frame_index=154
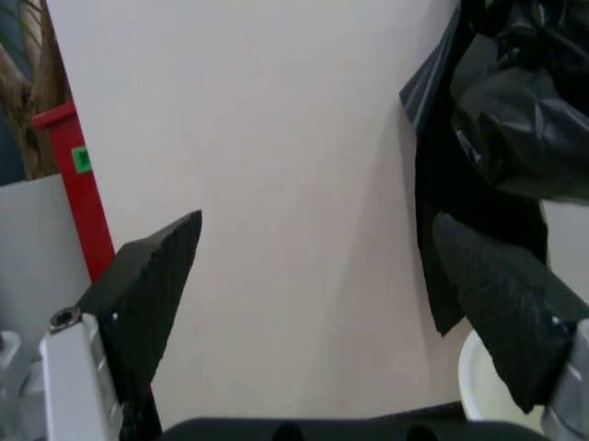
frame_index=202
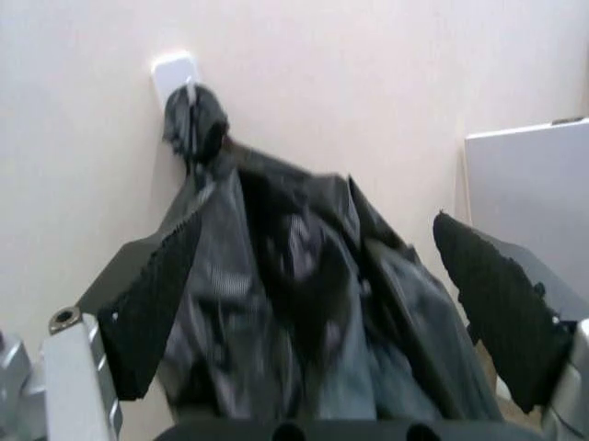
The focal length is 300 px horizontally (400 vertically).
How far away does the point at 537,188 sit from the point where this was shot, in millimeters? About 605 millimetres
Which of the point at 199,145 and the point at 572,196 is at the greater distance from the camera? The point at 572,196
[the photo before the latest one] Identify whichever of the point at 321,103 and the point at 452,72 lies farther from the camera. The point at 321,103
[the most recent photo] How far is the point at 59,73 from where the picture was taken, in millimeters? About 279 millimetres
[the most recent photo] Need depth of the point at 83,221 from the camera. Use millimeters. About 297 millimetres
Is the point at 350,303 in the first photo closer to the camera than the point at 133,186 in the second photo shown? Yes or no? No
